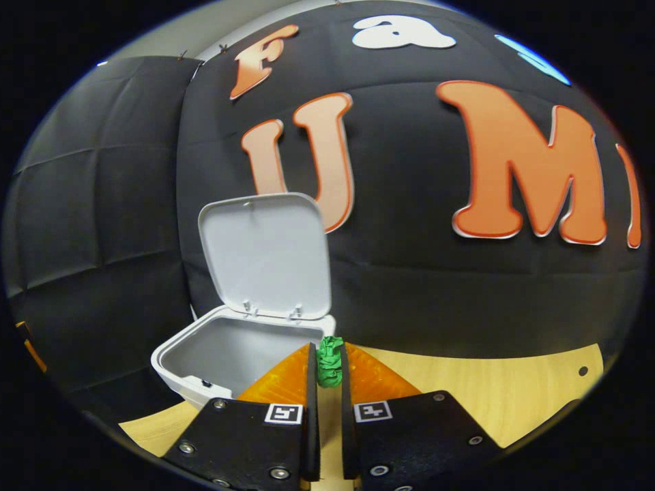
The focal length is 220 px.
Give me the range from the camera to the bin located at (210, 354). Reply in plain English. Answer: Depth: 26.0 centimeters.
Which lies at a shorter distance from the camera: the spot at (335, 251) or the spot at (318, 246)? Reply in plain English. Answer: the spot at (318, 246)
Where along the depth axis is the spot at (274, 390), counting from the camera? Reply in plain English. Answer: It's roughly 7.9 centimeters from the lens.
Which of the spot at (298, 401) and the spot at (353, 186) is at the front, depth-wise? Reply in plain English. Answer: The spot at (298, 401) is closer.
